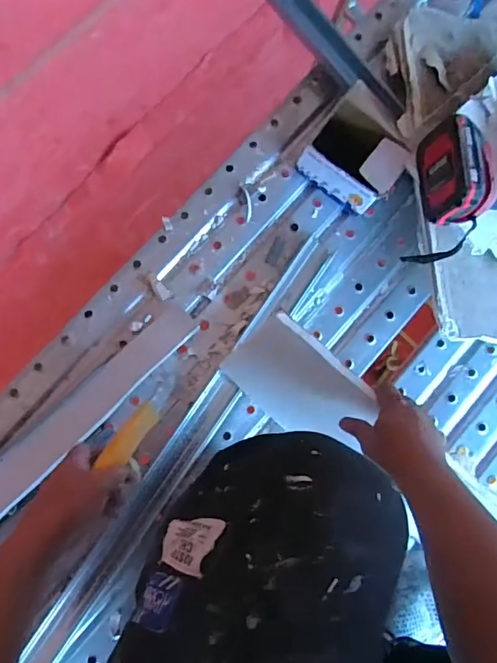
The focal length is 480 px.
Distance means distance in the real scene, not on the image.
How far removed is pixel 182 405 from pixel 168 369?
59mm

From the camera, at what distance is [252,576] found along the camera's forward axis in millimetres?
273

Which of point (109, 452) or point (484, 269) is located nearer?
point (109, 452)

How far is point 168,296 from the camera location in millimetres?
720

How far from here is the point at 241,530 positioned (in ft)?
0.95

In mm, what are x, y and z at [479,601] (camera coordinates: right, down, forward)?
(170, 199, 347)

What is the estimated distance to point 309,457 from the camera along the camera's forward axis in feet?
1.02

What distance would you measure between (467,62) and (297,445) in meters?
0.77

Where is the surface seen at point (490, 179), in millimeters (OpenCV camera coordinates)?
(297, -184, 638)

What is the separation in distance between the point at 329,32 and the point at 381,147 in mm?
214

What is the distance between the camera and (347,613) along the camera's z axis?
268mm

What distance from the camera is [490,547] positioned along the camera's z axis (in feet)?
1.24

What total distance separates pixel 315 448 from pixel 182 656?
0.499ft

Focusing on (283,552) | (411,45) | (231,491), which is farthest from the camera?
(411,45)

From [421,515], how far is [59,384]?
505 millimetres

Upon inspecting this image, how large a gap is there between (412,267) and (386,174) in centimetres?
15.0

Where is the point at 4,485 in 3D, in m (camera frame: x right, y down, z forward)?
(-0.329, 0.208, 0.618)

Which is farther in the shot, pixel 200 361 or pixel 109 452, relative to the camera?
pixel 200 361

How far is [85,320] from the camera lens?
0.70 meters

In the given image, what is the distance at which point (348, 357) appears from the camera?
762 mm

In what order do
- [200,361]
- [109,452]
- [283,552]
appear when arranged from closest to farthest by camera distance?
[283,552]
[109,452]
[200,361]

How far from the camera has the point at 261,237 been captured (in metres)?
0.76
